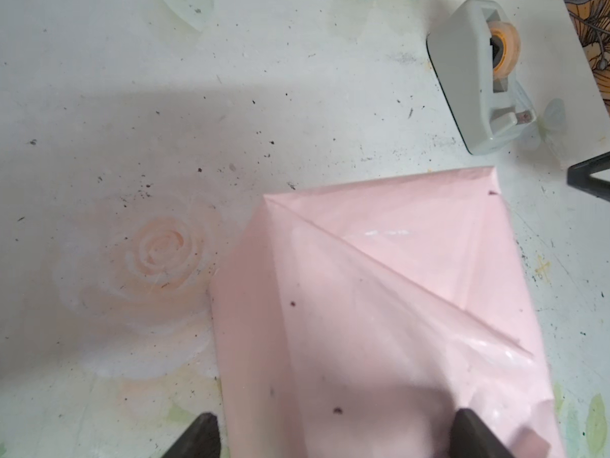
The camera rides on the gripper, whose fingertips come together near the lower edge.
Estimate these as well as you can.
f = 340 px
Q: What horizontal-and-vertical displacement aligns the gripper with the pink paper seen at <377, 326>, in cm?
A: Right: 1.1 cm / up: 3.0 cm
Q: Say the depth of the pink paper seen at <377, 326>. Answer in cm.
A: 8.7 cm
